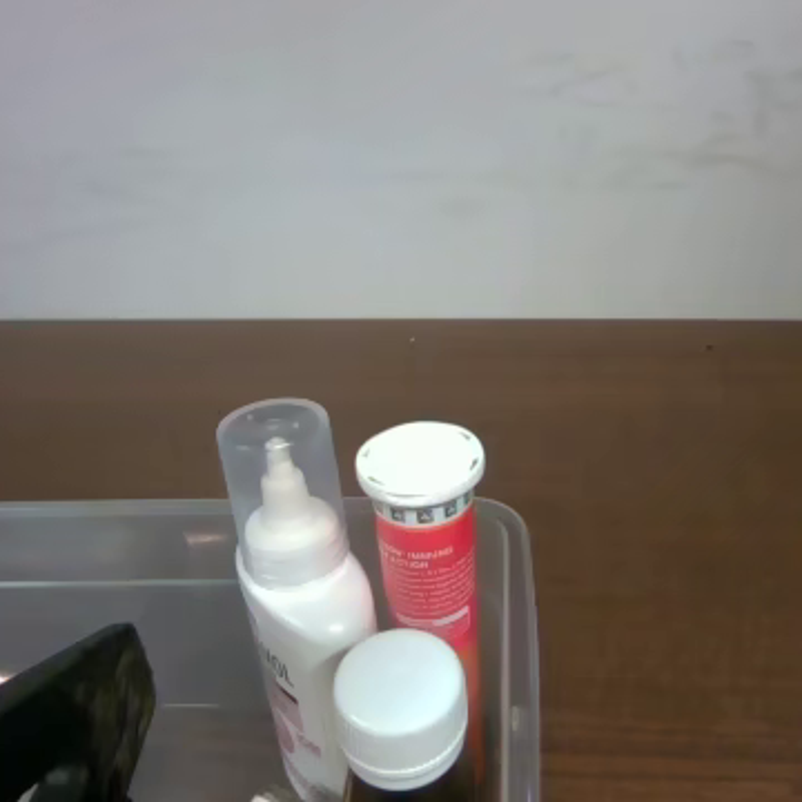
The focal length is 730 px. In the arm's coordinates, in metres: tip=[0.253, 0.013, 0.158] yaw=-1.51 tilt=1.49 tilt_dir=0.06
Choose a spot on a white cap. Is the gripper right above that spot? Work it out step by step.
White cap: pixel (402, 700)
Where the gripper would land: below the image
Error right in the image ≈ -0.023 m
Error up in the image ≈ 0.040 m
Image right, in the arm's axes = (cos(yaw), sin(yaw)) = (cos(-1.51), sin(-1.51)) = (0.061, -0.998)
Image up, in the arm's axes = (-sin(yaw), cos(yaw)) = (0.998, 0.061)
Move = error right × image right + error up × image up = -0.023 × (0.061, -0.998) + 0.040 × (0.998, 0.061) = (0.039, 0.025) m
Goal = tip + move = (0.253, 0.013) + (0.039, 0.025) = (0.292, 0.038) m
Distance to move = √(0.039² + 0.025²) = 0.046 m
Lined up (within 0.02 m)? 0.046 ≥ 0.02, so no
